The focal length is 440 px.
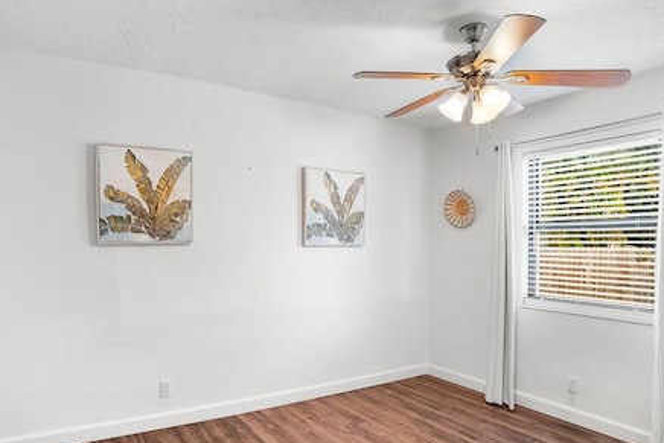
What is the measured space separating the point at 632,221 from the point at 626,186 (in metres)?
0.25

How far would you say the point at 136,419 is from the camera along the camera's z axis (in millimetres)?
2801

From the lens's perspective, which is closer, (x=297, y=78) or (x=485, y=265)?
(x=297, y=78)

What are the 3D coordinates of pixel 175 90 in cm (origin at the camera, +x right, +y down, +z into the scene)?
(-112, -93, 300)

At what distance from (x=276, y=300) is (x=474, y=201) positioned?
2022 millimetres

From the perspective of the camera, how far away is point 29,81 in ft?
8.10

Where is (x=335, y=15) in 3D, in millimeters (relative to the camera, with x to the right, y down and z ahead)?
(6, -1042, 2245)

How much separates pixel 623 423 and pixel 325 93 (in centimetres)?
311

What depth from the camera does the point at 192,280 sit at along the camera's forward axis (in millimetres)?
3065

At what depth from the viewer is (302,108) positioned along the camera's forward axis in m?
3.66

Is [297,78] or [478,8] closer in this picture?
[478,8]

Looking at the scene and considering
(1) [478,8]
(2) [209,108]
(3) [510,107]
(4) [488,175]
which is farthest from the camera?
(4) [488,175]

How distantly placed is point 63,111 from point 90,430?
2041 mm

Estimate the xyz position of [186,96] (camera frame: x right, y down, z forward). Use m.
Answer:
(-1.06, -0.90, 3.05)

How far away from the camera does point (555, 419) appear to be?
350 cm

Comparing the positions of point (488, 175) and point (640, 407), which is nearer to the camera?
point (640, 407)

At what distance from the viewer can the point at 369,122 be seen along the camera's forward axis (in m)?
4.11

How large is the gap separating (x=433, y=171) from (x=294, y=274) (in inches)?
73.4

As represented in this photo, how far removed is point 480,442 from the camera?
9.87ft

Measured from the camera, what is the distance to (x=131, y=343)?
2.80 metres

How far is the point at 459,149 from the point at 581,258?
1391mm

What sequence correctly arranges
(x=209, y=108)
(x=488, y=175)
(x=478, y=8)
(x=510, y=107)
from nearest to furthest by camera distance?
(x=478, y=8) → (x=510, y=107) → (x=209, y=108) → (x=488, y=175)

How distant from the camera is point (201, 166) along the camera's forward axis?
10.2ft
